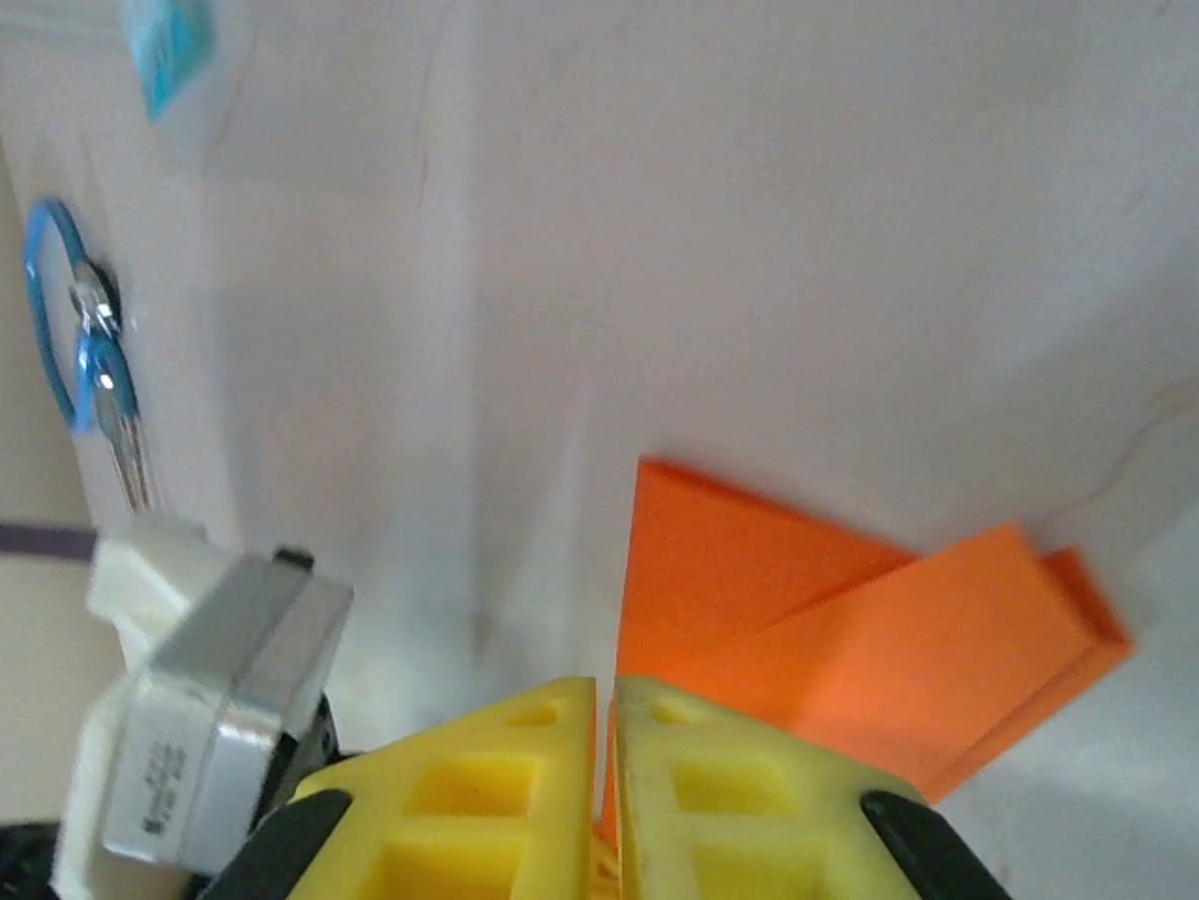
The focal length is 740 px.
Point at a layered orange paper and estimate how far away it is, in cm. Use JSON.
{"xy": [909, 664], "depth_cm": 11.6}
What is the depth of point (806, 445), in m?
0.124
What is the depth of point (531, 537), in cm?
18.2
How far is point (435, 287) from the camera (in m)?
0.192
